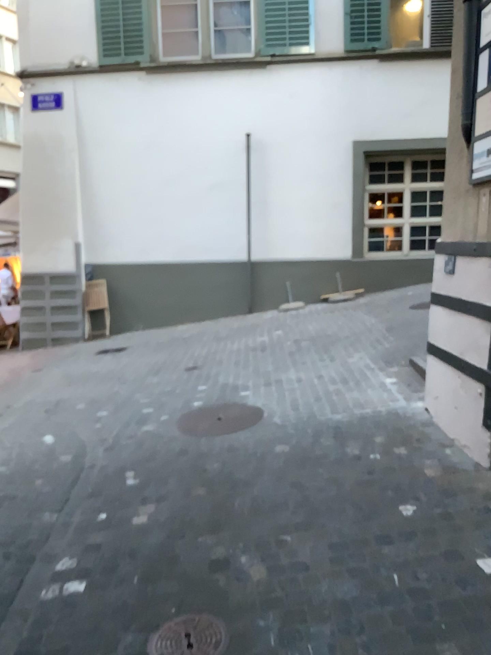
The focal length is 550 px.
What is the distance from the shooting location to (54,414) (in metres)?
4.84

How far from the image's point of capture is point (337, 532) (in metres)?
2.60

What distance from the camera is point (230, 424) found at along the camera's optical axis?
13.8ft

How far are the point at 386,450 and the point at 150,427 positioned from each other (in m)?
1.90

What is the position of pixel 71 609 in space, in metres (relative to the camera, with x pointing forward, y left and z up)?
(2.24, 0.70, -1.17)

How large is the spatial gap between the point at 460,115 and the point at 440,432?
197 cm

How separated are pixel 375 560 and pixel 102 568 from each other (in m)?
1.22

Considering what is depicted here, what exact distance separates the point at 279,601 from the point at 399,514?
0.82 m

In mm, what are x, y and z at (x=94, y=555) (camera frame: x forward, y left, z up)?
(2605, 708, -1109)

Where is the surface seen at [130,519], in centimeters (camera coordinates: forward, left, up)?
(291, 60, -105)

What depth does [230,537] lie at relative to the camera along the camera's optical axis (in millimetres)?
2646

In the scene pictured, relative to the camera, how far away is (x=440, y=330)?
3648 millimetres

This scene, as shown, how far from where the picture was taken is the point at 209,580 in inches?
92.0

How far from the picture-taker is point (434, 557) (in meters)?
2.33

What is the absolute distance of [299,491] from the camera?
302 cm

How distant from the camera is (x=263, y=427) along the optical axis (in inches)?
160

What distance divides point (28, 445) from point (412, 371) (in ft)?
10.7

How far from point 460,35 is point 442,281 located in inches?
57.2
